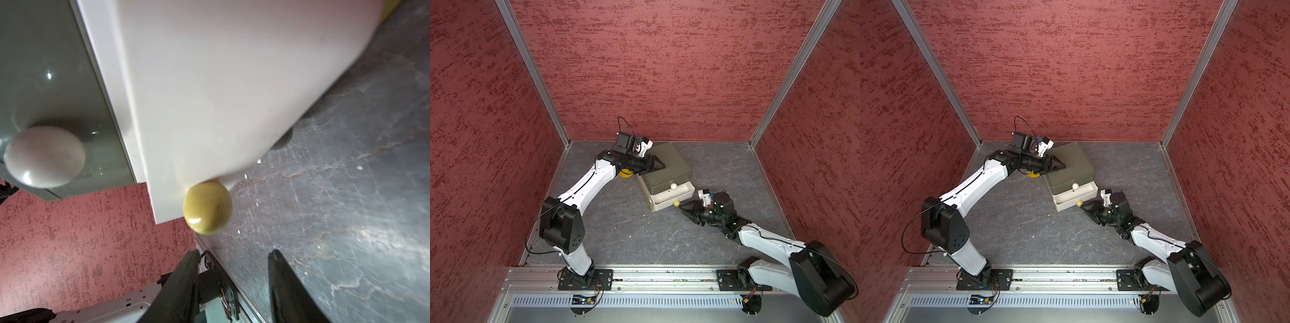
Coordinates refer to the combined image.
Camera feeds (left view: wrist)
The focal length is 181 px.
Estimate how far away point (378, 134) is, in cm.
11.5
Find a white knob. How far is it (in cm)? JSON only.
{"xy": [44, 156], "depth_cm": 8.3}
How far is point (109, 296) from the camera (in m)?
0.647
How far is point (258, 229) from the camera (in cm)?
27.4
